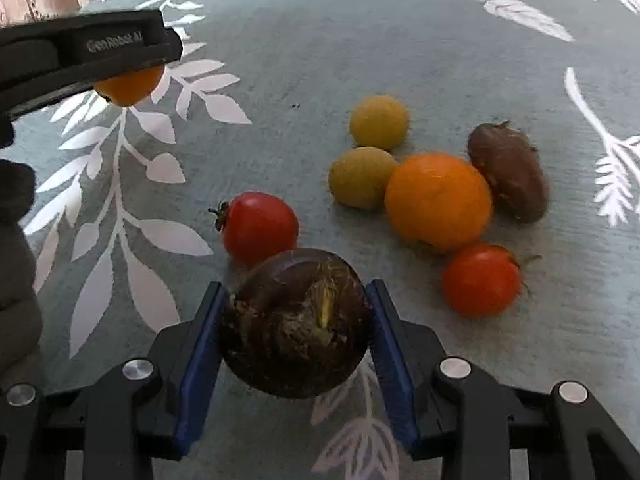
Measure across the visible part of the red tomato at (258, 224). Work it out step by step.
Real span ≈ 2.8 cm
Edge pixels: (222, 242), (291, 209)
Span in pixels = √((291 − 222)² + (242 − 209)²) = 76 px
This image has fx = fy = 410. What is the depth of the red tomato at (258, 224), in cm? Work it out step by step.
Distance from the camera = focal length × real span / span in pixels = 410 × 2.8 / 76 = 15.1 cm
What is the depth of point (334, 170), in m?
0.16
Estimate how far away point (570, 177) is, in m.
0.15
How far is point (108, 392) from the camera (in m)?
0.07
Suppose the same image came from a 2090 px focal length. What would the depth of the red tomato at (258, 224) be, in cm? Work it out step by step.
Distance from the camera = focal length × real span / span in pixels = 2090 × 2.8 / 76 = 77.0 cm
